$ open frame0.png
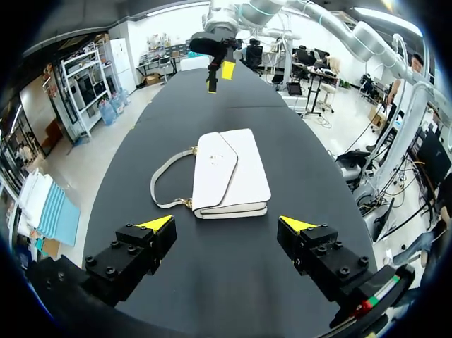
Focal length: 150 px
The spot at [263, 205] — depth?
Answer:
24 centimeters
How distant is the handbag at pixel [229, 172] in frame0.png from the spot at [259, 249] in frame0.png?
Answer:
15 centimeters
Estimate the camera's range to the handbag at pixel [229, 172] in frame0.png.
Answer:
27 centimeters
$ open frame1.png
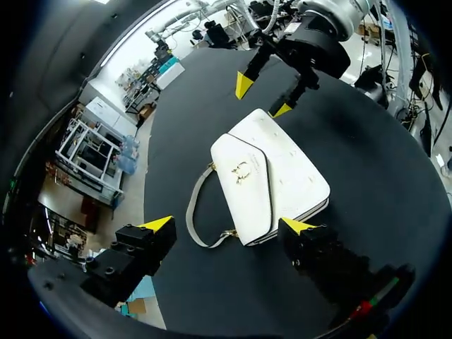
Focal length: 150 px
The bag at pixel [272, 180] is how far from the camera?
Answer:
19 centimeters
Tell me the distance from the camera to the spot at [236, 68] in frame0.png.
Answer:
119 centimeters
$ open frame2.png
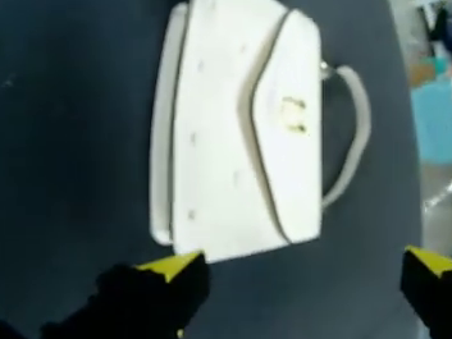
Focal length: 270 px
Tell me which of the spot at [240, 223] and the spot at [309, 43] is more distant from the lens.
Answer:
The spot at [309, 43]
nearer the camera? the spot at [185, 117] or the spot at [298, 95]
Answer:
The spot at [185, 117]
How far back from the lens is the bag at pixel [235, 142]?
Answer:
18 centimeters
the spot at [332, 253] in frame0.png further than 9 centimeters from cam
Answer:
No
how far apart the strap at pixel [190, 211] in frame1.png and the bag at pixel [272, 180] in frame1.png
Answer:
20 centimeters
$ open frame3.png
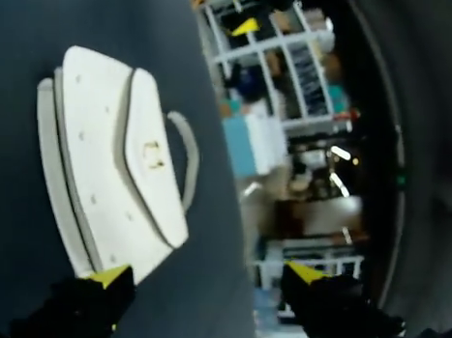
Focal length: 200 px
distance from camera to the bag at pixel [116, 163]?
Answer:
15 centimeters
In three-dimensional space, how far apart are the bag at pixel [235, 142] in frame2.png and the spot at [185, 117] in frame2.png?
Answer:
4 centimeters
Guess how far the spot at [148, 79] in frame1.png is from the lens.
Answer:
394 centimeters
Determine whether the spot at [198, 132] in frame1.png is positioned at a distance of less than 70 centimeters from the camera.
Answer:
Yes
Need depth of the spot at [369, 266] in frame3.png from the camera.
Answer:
266 centimeters
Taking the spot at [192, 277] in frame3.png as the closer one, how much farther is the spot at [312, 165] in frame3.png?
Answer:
315 centimeters
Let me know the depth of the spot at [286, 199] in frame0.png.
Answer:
29 centimeters
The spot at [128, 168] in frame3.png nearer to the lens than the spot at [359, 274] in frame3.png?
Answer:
Yes
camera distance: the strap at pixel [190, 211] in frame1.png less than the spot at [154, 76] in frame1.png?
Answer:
Yes
